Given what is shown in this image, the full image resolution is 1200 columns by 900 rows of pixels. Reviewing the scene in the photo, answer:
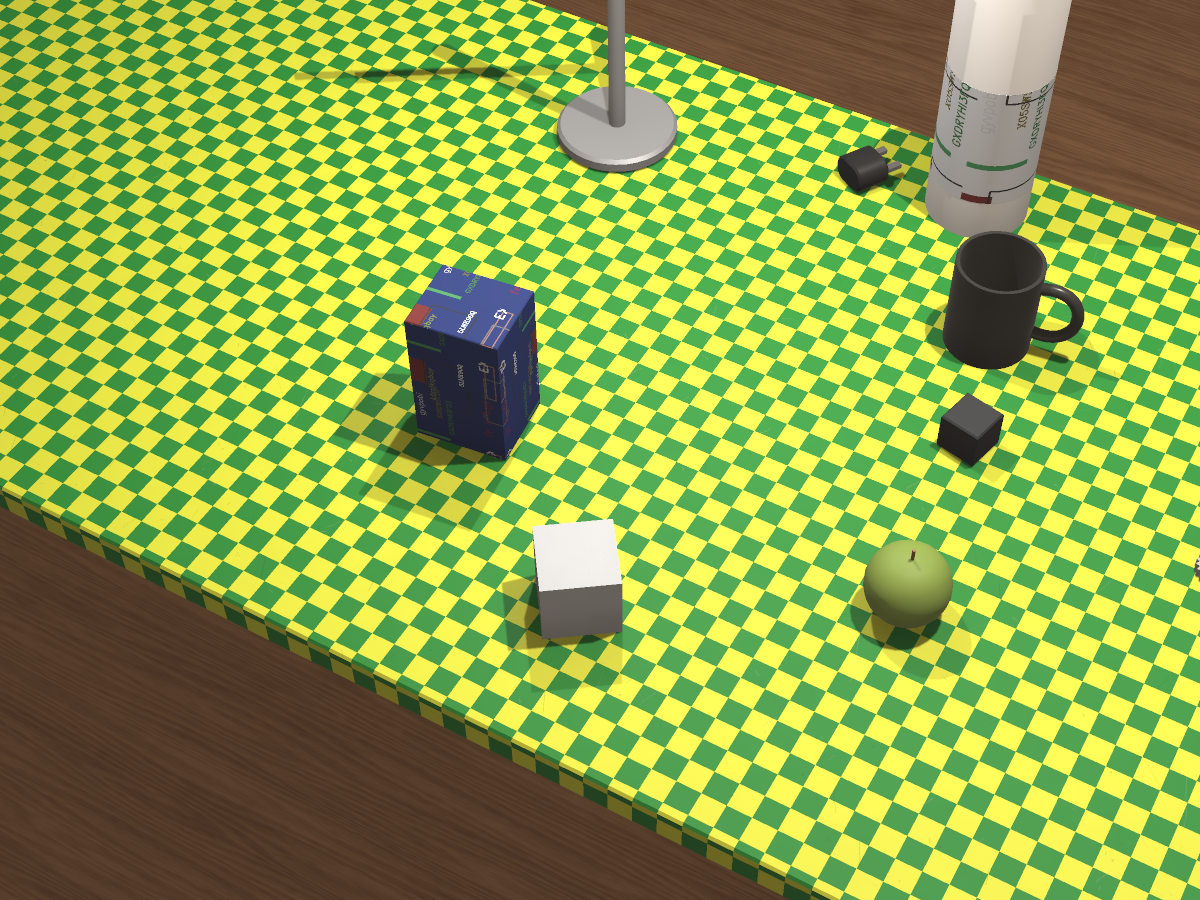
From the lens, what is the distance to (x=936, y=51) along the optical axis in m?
2.943

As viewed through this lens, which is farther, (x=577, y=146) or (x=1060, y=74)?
(x=1060, y=74)

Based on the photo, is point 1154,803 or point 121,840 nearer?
point 1154,803

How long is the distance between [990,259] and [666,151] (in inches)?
12.71

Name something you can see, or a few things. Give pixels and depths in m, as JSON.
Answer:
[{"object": "mug", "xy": [1001, 316], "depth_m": 1.498}, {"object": "box", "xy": [473, 361], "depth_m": 1.414}]

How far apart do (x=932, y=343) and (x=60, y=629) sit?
118.2cm

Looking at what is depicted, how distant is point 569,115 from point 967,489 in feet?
1.717

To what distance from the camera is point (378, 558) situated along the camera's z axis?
1.429 metres

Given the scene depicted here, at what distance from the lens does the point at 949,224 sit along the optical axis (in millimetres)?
1643

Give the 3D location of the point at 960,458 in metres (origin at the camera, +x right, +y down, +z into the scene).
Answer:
(0.277, 0.007, 1.481)

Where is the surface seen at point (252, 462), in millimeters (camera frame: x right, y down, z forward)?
(-268, 10, 1491)

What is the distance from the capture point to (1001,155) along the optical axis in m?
1.571

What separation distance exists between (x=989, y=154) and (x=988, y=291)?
0.492 ft

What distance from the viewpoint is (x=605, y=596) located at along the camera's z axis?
134.9 centimetres

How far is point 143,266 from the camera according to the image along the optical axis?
64.28 inches

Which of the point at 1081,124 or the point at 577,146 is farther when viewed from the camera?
the point at 1081,124

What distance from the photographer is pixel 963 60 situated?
1522 millimetres

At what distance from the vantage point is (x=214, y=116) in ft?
5.769
